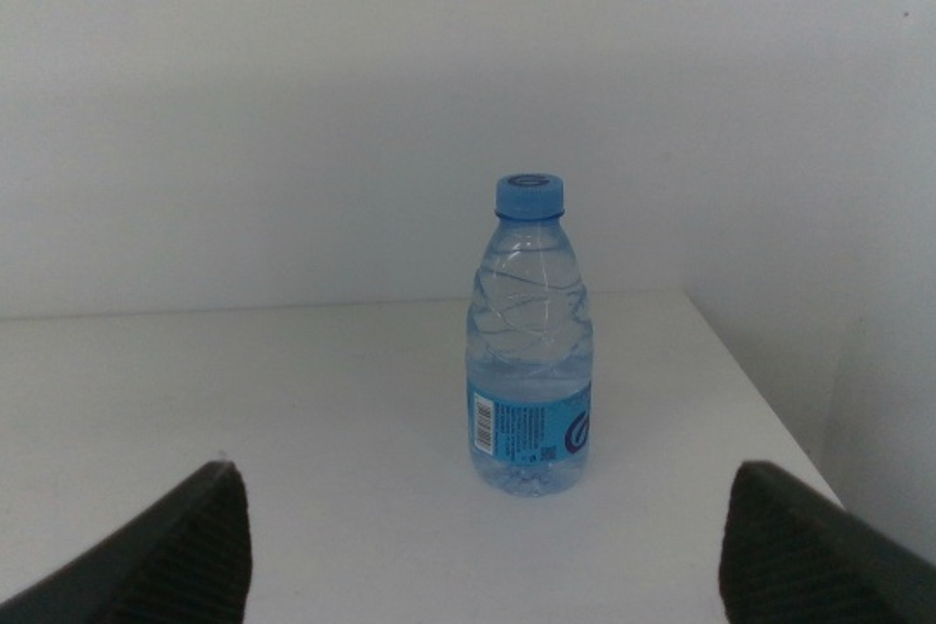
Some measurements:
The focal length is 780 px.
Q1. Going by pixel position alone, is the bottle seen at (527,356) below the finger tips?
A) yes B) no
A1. B

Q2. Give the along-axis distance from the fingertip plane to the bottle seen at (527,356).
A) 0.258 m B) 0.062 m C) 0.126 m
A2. A

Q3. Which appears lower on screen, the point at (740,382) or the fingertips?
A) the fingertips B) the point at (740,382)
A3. A

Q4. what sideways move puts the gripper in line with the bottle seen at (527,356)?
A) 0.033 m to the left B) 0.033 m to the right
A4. B

